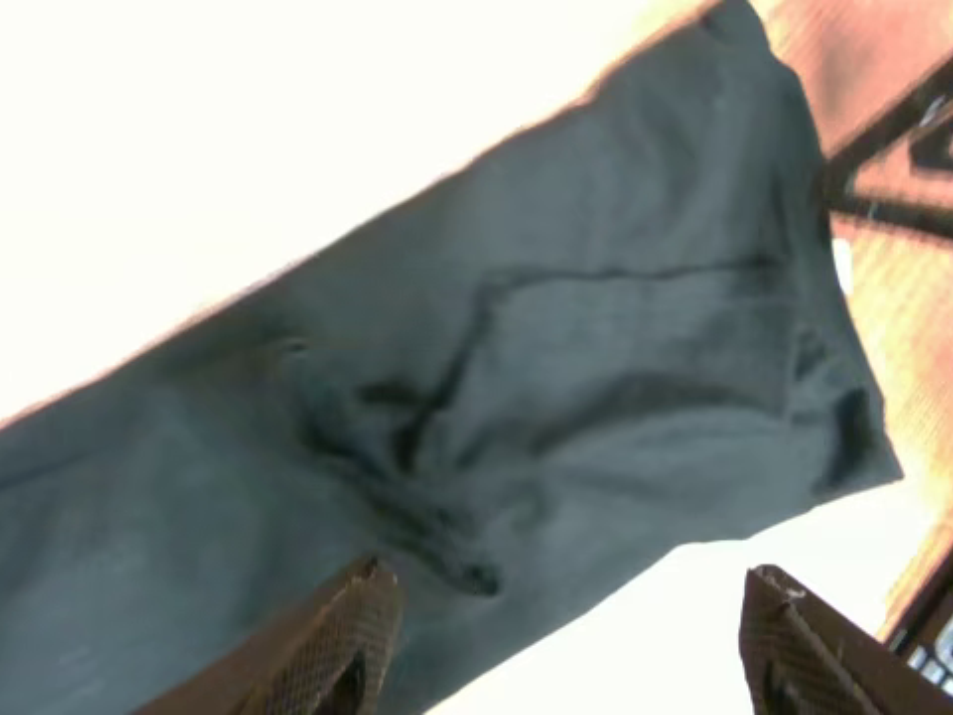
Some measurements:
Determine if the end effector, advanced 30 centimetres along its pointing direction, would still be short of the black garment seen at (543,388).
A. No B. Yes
A.
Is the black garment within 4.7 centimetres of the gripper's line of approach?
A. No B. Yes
A.
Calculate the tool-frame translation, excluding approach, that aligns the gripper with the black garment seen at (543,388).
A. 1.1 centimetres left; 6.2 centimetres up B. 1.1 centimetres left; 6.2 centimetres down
B.
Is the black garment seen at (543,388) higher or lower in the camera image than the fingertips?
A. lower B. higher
B.
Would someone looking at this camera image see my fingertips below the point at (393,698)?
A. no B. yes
A.
